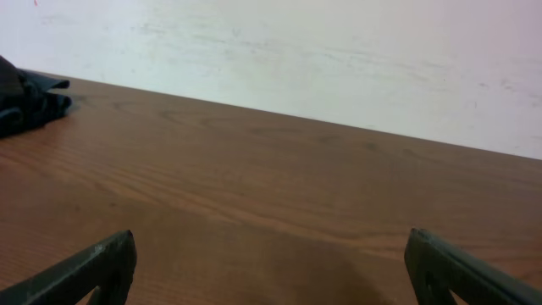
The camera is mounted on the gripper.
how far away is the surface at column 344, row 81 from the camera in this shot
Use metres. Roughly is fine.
around 0.56 metres
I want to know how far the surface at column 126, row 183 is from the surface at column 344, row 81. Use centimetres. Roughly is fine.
around 44 centimetres
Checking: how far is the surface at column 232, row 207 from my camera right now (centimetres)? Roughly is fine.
around 35 centimetres
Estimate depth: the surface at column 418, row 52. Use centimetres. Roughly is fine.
around 51 centimetres
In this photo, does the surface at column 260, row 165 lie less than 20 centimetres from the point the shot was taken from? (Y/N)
N
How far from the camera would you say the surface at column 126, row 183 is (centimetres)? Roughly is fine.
around 37 centimetres
